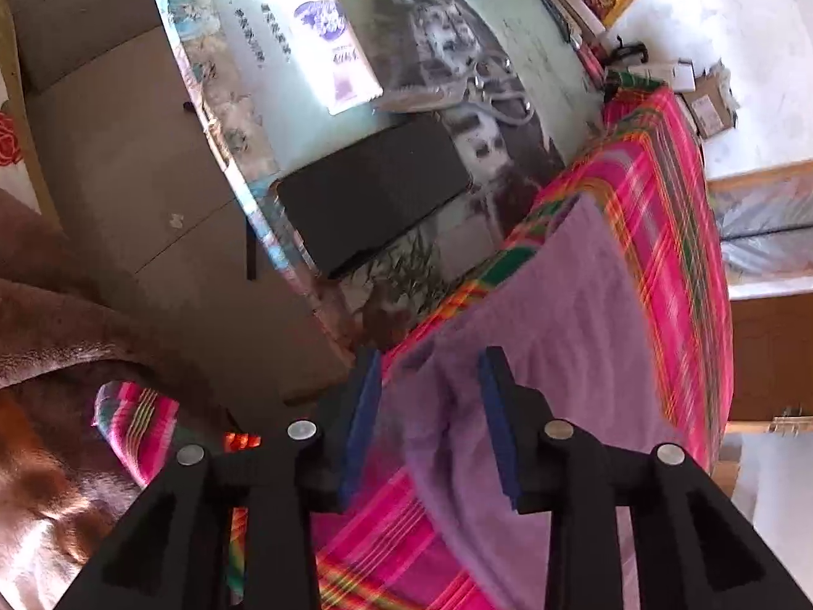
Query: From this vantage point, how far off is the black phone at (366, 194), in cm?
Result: 26.0 cm
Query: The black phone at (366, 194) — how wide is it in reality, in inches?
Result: 2.9 in
